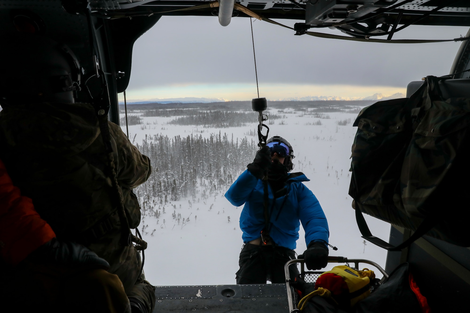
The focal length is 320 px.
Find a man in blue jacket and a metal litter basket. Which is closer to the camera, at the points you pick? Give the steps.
Man in blue jacket: at (276, 216), depth: about 234.7 cm
Metal litter basket: at (315, 274), depth: about 195.5 cm
Compare the depths: 195.5 < 234.7
Answer: metal litter basket
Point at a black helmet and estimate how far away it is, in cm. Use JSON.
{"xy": [282, 150], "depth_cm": 231.6}
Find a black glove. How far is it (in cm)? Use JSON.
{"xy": [66, 254], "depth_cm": 115.3}
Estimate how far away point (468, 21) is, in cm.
241.2
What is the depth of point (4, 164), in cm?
117.3
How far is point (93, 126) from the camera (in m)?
1.26
